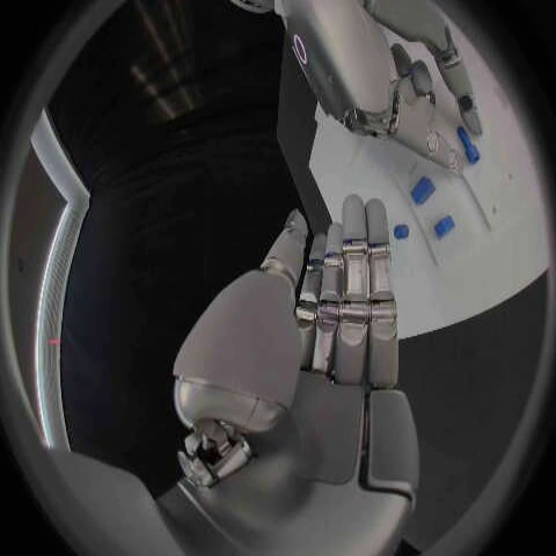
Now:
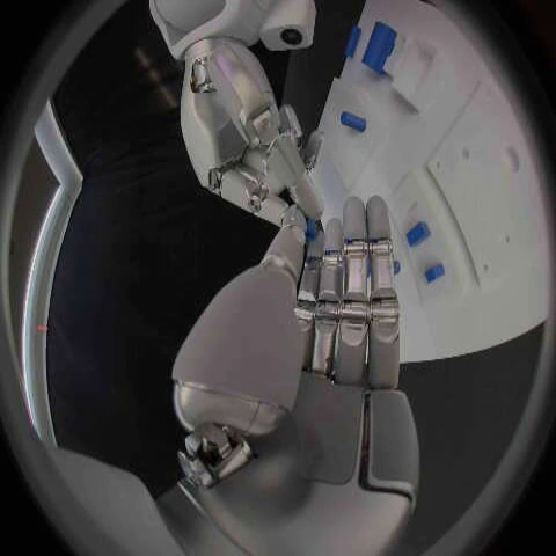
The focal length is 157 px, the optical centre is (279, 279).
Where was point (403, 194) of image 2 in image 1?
[402, 156]
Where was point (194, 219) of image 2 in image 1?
[200, 223]
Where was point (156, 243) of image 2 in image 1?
[165, 250]
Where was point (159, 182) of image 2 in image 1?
[164, 191]
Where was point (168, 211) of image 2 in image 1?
[174, 218]
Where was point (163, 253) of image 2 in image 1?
[172, 258]
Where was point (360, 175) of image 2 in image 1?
[359, 148]
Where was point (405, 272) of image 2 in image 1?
[413, 233]
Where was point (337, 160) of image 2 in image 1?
[335, 139]
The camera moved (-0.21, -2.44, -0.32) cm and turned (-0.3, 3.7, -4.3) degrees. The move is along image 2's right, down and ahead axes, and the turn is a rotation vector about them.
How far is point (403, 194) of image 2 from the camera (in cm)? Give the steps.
Match in image 1: (402, 156)
Lens distortion: too large to triangulate
Estimated depth ~ 13.6 cm
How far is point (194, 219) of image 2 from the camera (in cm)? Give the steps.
Match in image 1: (200, 223)
Lens distortion: too large to triangulate
Estimated depth ~ 67.0 cm
